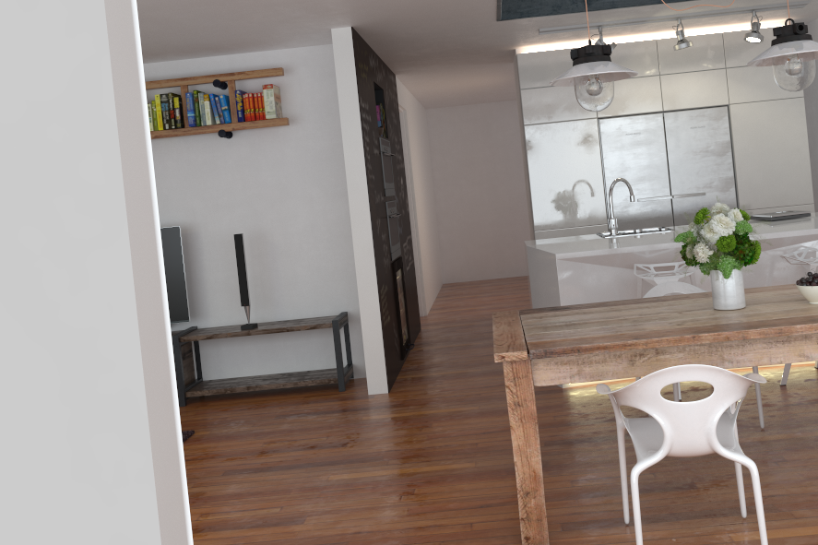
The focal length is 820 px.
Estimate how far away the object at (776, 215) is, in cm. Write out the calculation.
Edge pixels: (750, 218), (810, 213)
Real span ~ 42.9 cm
Span in pixels = sqrt((810 - 750)**2 + (218 - 213)**2) = 60 px
Distance = focal length * real span / span in pixels = 820 * 42.9 / 60 = 586.3 cm
